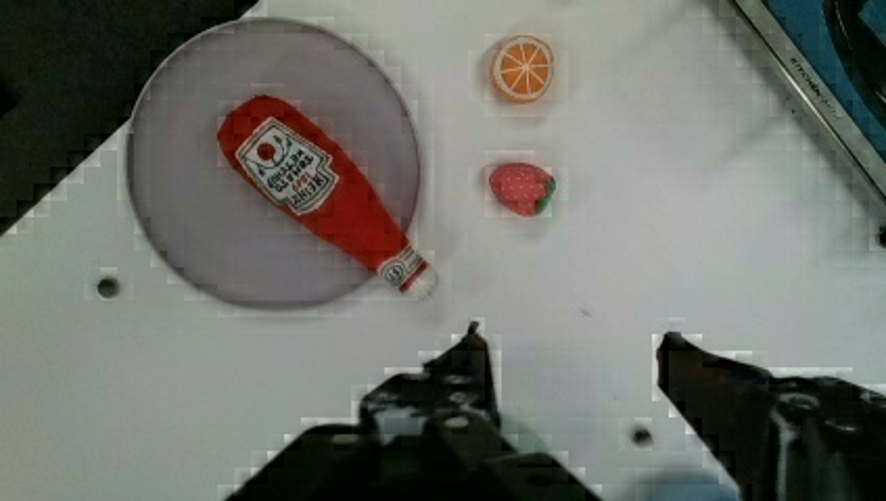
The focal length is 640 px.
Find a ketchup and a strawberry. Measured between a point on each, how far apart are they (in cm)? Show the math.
Ketchup: pixel (318, 193), depth ≈ 48.8 cm
Strawberry: pixel (519, 188), depth ≈ 53.0 cm
Gap across the image ≈ 15.7 cm
Depth gap = 53.0 - 48.8 = 4.2 cm
Distance = sqrt(gap across the image^2 + depth gap^2) = sqrt(15.7^2 + 4.2^2) = 16.3 cm
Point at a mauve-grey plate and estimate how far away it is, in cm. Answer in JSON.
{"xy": [189, 228], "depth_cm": 52.9}
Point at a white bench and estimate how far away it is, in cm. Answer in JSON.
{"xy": [646, 241], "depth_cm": 55.2}
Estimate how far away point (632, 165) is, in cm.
55.2
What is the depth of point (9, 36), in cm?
105.2
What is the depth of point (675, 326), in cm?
55.3
